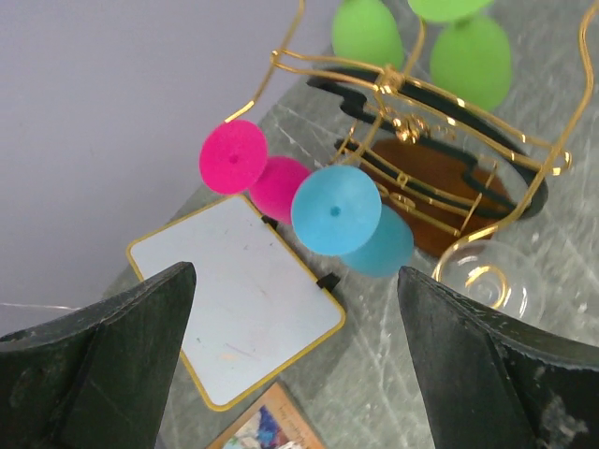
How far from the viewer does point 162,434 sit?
60.8 centimetres

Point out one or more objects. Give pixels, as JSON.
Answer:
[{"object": "blue glass", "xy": [360, 229]}, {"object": "pink glass", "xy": [276, 181]}]

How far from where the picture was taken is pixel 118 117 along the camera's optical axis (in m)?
0.536

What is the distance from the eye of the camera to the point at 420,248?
0.505 meters

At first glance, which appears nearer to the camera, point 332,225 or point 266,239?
point 332,225

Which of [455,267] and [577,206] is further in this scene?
[577,206]

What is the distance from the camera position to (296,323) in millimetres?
497

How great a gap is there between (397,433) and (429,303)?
431 millimetres

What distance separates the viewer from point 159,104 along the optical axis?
0.563 m

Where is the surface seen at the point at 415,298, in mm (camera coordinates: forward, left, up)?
(130, -42, -26)

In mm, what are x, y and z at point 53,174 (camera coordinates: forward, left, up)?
(533, 360, 77)

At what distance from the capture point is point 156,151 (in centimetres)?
61.3

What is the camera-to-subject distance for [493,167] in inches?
19.66

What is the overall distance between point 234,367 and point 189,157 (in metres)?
0.384

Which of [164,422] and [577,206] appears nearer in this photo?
[577,206]

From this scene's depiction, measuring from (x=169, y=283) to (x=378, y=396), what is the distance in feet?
1.466

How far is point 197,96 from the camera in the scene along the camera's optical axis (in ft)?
1.947

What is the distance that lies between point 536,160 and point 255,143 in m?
0.384
